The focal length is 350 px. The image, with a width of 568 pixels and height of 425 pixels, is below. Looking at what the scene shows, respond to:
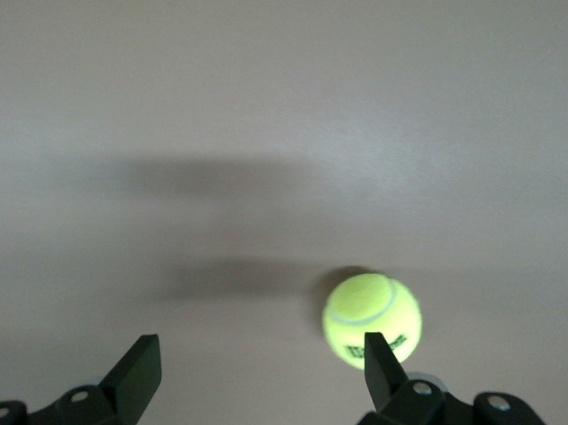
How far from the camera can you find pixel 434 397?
99 mm

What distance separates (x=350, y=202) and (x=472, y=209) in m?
0.097

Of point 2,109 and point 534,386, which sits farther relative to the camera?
point 534,386

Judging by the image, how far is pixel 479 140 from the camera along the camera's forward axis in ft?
0.873

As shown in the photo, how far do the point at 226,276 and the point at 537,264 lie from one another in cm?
25.3

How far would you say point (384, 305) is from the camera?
0.229 m

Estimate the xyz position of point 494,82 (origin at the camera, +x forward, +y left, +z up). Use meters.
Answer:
(0.261, -0.160, 0.099)

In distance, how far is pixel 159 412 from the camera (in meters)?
0.299

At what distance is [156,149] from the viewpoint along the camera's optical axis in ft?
0.889

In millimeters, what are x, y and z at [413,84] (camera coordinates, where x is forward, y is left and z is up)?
(262, -98, 97)

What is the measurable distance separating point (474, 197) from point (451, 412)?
0.697 ft

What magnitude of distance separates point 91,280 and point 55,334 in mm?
59

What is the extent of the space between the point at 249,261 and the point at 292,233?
0.138 ft

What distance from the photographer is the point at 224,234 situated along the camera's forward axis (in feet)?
0.914

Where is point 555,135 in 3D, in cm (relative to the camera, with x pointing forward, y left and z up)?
(26.5, -21.0, 6.0)

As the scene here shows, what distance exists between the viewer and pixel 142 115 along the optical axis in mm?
268

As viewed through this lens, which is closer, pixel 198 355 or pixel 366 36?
pixel 366 36

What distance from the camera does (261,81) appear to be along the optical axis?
0.865 feet

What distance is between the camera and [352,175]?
27.1 cm

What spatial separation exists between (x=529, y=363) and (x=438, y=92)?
0.238 meters
